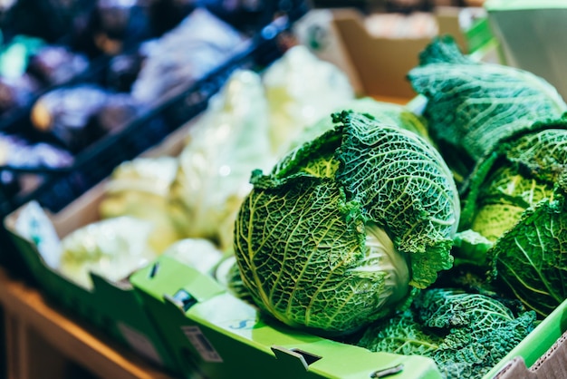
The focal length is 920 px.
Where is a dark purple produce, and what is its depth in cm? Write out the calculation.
Pixel: (71, 114)
Opposite edges: (32, 121), (106, 102)
Span in the image = √((106 − 32)² + (121 − 102)²) = 76 px
Physical span ≈ 12.2 cm
Distance from the camera = focal length × physical span / span in the image = 920 × 12.2 / 76 = 147.7 cm
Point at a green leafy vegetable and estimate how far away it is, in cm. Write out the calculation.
Pixel: (347, 226)
Opposite edges: (253, 296), (439, 157)
Span in the image = √((439 − 253)² + (296 − 157)²) = 232 px
Physical span ≈ 22.8 cm
Distance from the camera = focal length × physical span / span in the image = 920 × 22.8 / 232 = 90.4 cm
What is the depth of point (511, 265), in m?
0.918
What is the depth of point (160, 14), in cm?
160.9
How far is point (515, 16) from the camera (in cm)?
105.7
